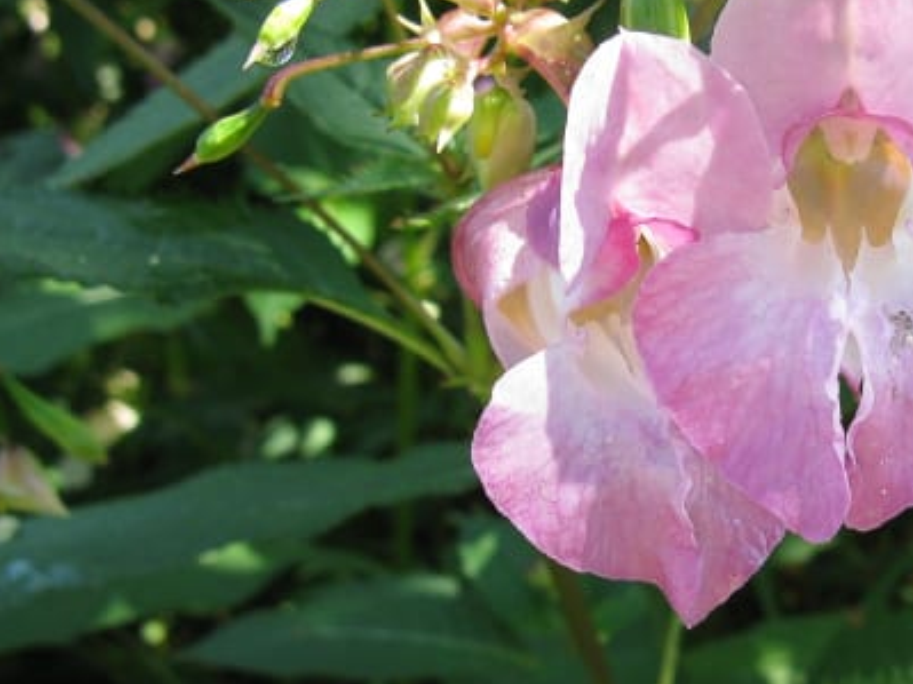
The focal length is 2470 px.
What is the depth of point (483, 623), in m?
0.25
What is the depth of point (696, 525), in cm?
14.7
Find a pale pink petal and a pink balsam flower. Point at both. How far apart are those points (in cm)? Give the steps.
Pale pink petal: at (753, 367), depth ≈ 14.1 cm
Pink balsam flower: at (847, 241), depth ≈ 15.0 cm
Offset in the image plane ≈ 0.9 cm
Depth offset = 15.0 - 14.1 = 0.9 cm
Straight-line distance = sqrt(offset in the image plane^2 + depth offset^2) = sqrt(0.9^2 + 0.9^2) = 1.3 cm
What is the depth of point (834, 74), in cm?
14.6
